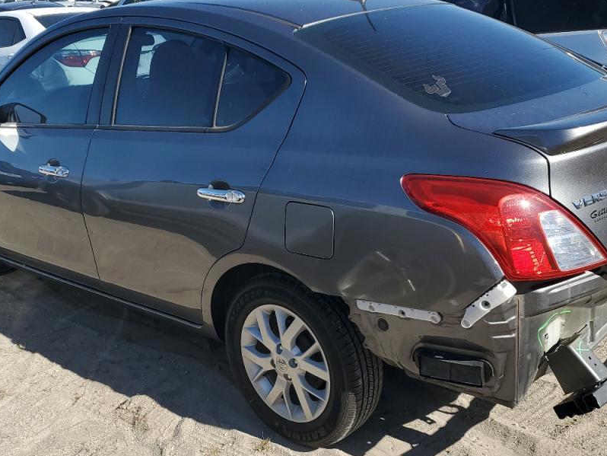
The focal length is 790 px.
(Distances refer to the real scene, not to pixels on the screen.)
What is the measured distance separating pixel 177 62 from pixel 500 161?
164 centimetres

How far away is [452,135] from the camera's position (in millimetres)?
2544

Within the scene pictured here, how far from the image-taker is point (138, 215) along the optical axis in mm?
3444

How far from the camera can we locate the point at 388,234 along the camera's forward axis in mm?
2564

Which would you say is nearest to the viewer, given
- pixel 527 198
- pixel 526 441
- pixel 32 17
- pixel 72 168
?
pixel 527 198

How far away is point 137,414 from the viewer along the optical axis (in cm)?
354

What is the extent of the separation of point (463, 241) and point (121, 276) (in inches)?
74.2

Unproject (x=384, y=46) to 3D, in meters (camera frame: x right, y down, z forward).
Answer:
(0.32, -0.71, 3.08)

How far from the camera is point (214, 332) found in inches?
135

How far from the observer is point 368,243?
8.58 feet

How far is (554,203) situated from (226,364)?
2.05m

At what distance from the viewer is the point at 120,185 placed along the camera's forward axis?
351cm

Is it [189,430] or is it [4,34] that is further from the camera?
[4,34]

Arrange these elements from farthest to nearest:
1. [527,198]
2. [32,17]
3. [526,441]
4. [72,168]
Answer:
1. [32,17]
2. [72,168]
3. [526,441]
4. [527,198]

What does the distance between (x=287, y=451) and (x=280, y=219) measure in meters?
1.00

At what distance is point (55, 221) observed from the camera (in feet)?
13.0

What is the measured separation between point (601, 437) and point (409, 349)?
1.04m

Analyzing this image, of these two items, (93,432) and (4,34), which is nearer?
(93,432)

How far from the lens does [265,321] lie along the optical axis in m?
3.12

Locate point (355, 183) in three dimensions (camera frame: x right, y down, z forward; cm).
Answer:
(18, -15, 267)

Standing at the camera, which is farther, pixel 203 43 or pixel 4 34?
pixel 4 34

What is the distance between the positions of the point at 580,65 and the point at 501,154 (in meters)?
1.18

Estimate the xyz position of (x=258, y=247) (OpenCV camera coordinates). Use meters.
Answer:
(-0.17, 0.07, 2.95)
